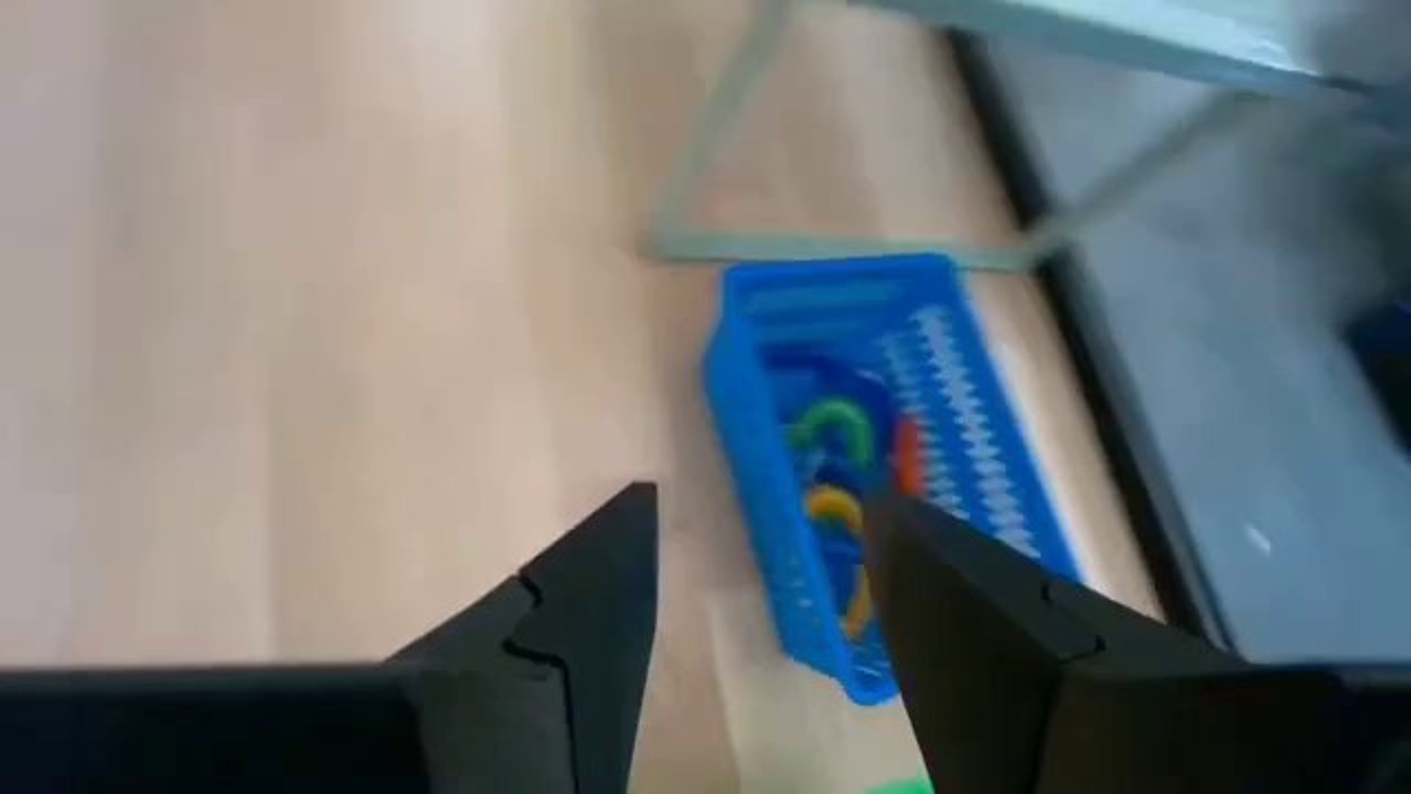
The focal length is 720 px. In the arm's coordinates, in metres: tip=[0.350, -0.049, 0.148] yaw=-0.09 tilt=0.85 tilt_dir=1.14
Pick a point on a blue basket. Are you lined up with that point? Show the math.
Blue basket: pixel (878, 307)
Where the gripper would land if it went straight down: (565, 630)
Gap right in the image ≈ 0.121 m
Gap up in the image ≈ 0.138 m
Image right, in the arm's axes = (cos(yaw), sin(yaw)) = (cos(-0.09), sin(-0.09)) = (0.996, -0.090)
Image up, in the arm's axes = (-sin(yaw), cos(yaw)) = (0.090, 0.996)
Move = gap right × image right + gap up × image up = 0.121 × (0.996, -0.090) + 0.138 × (0.090, 0.996) = (0.133, 0.127) m
Target = tip + move = (0.350, -0.049) + (0.133, 0.127) = (0.483, 0.078) m
Length of the move = √(0.133² + 0.127²) = 0.184 m
Lined up (within 0.02 m)? 0.184 ≥ 0.02, so no
